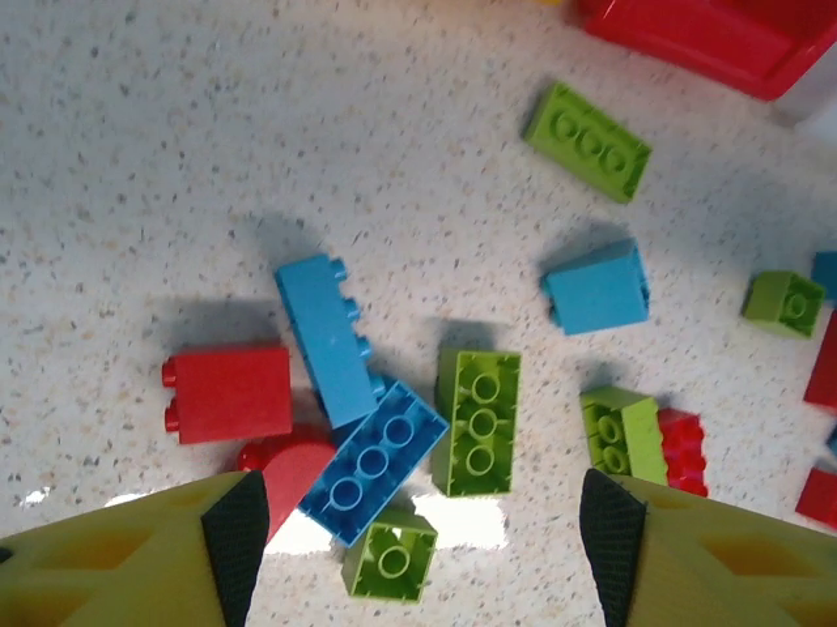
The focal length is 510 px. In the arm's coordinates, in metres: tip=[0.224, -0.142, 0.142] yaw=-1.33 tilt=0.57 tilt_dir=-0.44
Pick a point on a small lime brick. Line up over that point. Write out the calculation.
Small lime brick: at (390, 559)
Spot straight below the gripper: (324, 395)
Error right in the picture ≈ 0.030 m
Error up in the picture ≈ -0.075 m
Picture right, in the arm's axes = (cos(yaw), sin(yaw)) = (cos(-1.33), sin(-1.33)) = (0.238, -0.971)
Picture up, in the arm's axes = (-sin(yaw), cos(yaw)) = (0.971, 0.238)
Move = error right * picture right + error up * picture up = 0.030 * (0.238, -0.971) + (-0.075) * (0.971, 0.238) = (-0.066, -0.047) m
Goal = tip + move = (0.224, -0.142) + (-0.066, -0.047) = (0.158, -0.189) m
Length of the move = sqrt((-0.066)^2 + (-0.047)^2) = 0.081 m
Lined up before moving (within 0.02 m)? 0.081 >= 0.02, so no
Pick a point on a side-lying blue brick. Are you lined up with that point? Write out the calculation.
Side-lying blue brick: at (327, 340)
Spot straight below the gripper: (324, 395)
Error right in the picture ≈ 0.001 m
Error up in the picture ≈ 0.020 m
Picture right, in the arm's axes = (cos(yaw), sin(yaw)) = (cos(-1.33), sin(-1.33)) = (0.238, -0.971)
Picture up, in the arm's axes = (-sin(yaw), cos(yaw)) = (0.971, 0.238)
Move = error right * picture right + error up * picture up = 0.001 * (0.238, -0.971) + 0.020 * (0.971, 0.238) = (0.020, 0.004) m
Goal = tip + move = (0.224, -0.142) + (0.020, 0.004) = (0.244, -0.138) m
Length of the move = sqrt(0.020^2 + 0.004^2) = 0.02040 m
Lined up (within 0.02 m)? 0.02040 >= 0.02, so no
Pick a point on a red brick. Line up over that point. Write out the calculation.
Red brick: at (233, 392)
Spot straight below the gripper: (324, 395)
Error right in the picture ≈ -0.032 m
Error up in the picture ≈ 0.004 m
Picture right, in the arm's axes = (cos(yaw), sin(yaw)) = (cos(-1.33), sin(-1.33)) = (0.238, -0.971)
Picture up, in the arm's axes = (-sin(yaw), cos(yaw)) = (0.971, 0.238)
Move = error right * picture right + error up * picture up = -0.032 * (0.238, -0.971) + 0.004 * (0.971, 0.238) = (-0.004, 0.032) m
Goal = tip + move = (0.224, -0.142) + (-0.004, 0.032) = (0.220, -0.110) m
Length of the move = sqrt((-0.004)^2 + 0.032^2) = 0.032 m
Lined up before moving (within 0.02 m)? 0.032 >= 0.02, so no
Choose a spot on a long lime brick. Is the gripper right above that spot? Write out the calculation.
Long lime brick: at (478, 421)
Spot straight below the gripper: (324, 395)
Error right in the picture ≈ 0.071 m
Error up in the picture ≈ -0.020 m
Picture right, in the arm's axes = (cos(yaw), sin(yaw)) = (cos(-1.33), sin(-1.33)) = (0.238, -0.971)
Picture up, in the arm's axes = (-sin(yaw), cos(yaw)) = (0.971, 0.238)
Move = error right * picture right + error up * picture up = 0.071 * (0.238, -0.971) + (-0.020) * (0.971, 0.238) = (-0.003, -0.074) m
Goal = tip + move = (0.224, -0.142) + (-0.003, -0.074) = (0.221, -0.216) m
Length of the move = sqrt((-0.003)^2 + (-0.074)^2) = 0.074 m
Lined up (within 0.02 m)? 0.074 >= 0.02, so no
